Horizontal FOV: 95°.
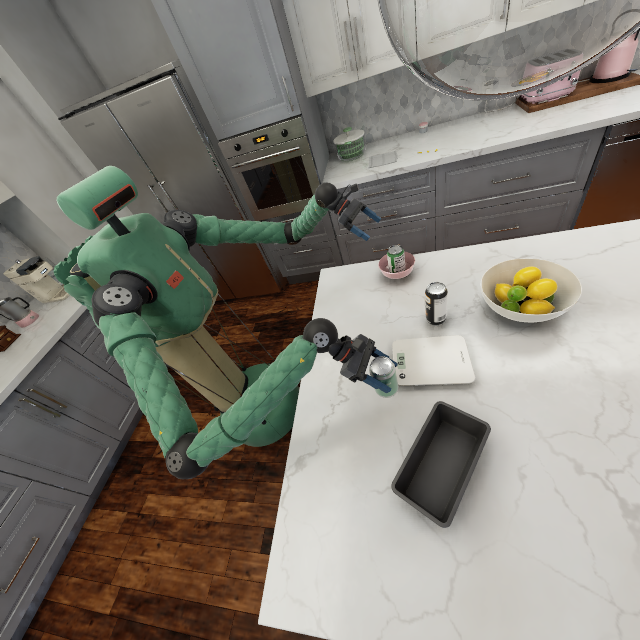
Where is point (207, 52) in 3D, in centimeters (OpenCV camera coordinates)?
(-62.7, -149.0, 161.2)

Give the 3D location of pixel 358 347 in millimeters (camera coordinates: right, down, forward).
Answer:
(86, 61, 643)

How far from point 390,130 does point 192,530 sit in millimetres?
3068

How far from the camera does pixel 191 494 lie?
5.820 feet

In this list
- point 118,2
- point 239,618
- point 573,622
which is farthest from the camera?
point 118,2

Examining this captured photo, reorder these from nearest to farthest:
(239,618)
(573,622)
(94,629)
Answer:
(573,622), (239,618), (94,629)

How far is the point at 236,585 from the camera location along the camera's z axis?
1.412m

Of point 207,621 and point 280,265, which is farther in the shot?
point 280,265

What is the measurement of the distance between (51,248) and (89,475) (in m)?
1.637

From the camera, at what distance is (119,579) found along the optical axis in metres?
1.572

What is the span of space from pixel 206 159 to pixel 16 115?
124.1cm

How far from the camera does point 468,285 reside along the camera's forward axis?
105.7 cm

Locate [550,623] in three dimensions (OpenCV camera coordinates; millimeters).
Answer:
(398, 525, 500)

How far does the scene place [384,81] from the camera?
2091mm

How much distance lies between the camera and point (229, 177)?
212.4 centimetres

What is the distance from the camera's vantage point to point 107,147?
1.975 m

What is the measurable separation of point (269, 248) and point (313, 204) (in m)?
1.502

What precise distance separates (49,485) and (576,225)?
12.321 feet

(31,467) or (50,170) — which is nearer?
(31,467)

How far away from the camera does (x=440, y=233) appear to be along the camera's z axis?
2252 millimetres

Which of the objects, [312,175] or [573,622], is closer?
[573,622]

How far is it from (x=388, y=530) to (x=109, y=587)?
185.2 cm

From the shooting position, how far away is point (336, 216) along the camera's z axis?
2245mm
